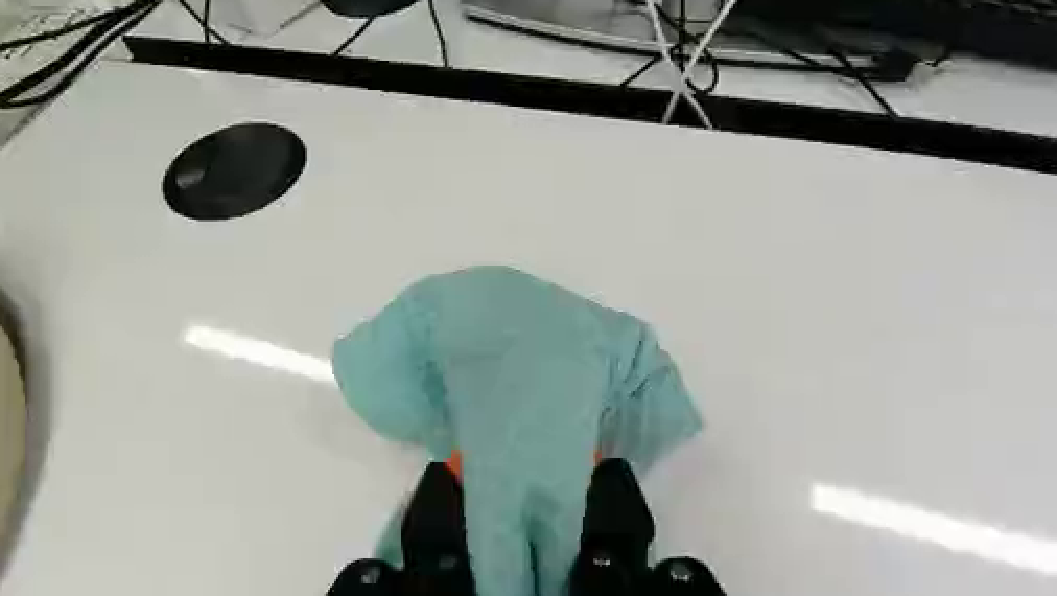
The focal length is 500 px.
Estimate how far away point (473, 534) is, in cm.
12.7
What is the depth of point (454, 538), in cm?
12.6
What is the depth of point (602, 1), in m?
0.357
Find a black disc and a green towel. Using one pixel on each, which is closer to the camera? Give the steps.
Black disc: at (237, 170), depth ≈ 30.4 cm
Green towel: at (521, 362), depth ≈ 15.0 cm
Compare the depths: 15.0 < 30.4
Answer: green towel
